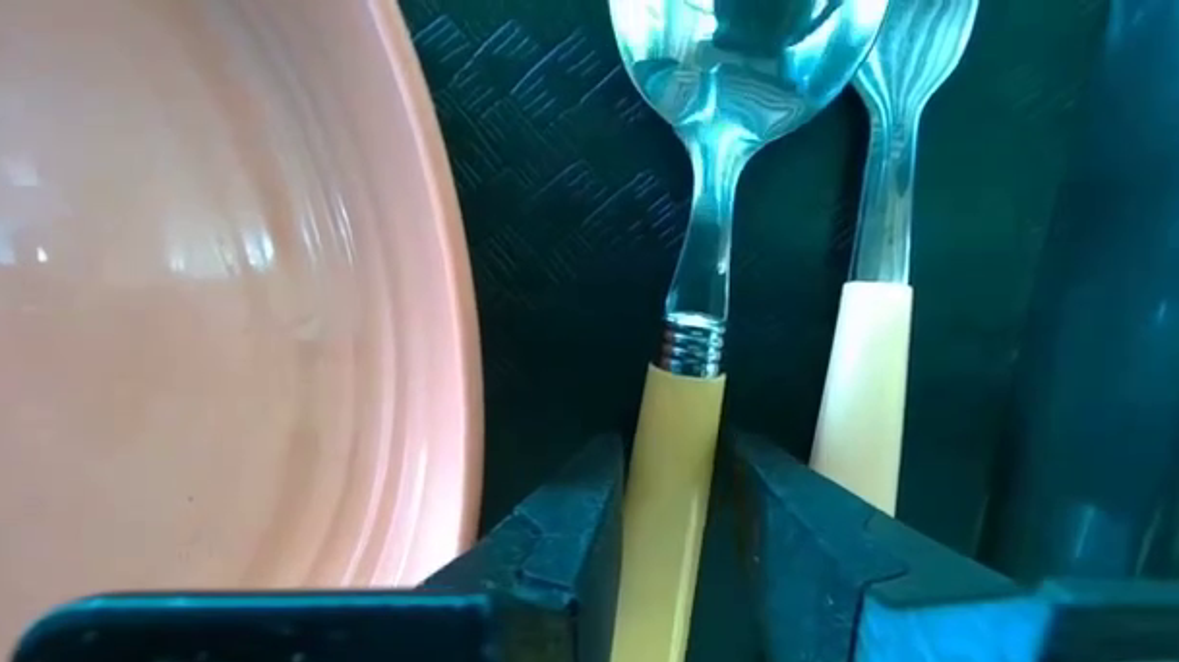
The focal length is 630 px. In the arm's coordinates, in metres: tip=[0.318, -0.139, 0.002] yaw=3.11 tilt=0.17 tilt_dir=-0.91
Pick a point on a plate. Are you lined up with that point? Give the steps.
Plate: at (204, 291)
Going straight down, the gripper lands at: (682, 457)
Offset right in the picture ≈ -0.084 m
Offset up in the picture ≈ 0.027 m
Picture right, in the arm's axes = (cos(yaw), sin(yaw)) = (cos(3.11), sin(3.11)) = (-1.000, 0.032)
Picture up, in the arm's axes = (-sin(yaw), cos(yaw)) = (-0.032, -1.000)
Move = offset right × picture right + offset up × picture up = -0.084 × (-1.000, 0.032) + 0.027 × (-0.032, -1.000) = (0.083, -0.030) m
Goal = tip + move = (0.318, -0.139) + (0.083, -0.030) = (0.401, -0.169) m
Distance to move = √(0.083² + (-0.030)²) = 0.088 m
Lined up (within 0.02 m)? 0.088 ≥ 0.02, so no
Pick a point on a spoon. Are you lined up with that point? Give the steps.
Spoon: at (744, 57)
Going straight down, the gripper lands at: (682, 457)
Offset right in the picture ≈ 0.008 m
Offset up in the picture ≈ 0.064 m
Picture right, in the arm's axes = (cos(yaw), sin(yaw)) = (cos(3.11), sin(3.11)) = (-1.000, 0.032)
Picture up, in the arm's axes = (-sin(yaw), cos(yaw)) = (-0.032, -1.000)
Move = offset right × picture right + offset up × picture up = 0.008 × (-1.000, 0.032) + 0.064 × (-0.032, -1.000) = (-0.010, -0.064) m
Goal = tip + move = (0.318, -0.139) + (-0.010, -0.064) = (0.308, -0.203) m
Distance to move = √((-0.010)² + (-0.064)²) = 0.065 m
Lined up (within 0.02 m)? 0.065 ≥ 0.02, so no
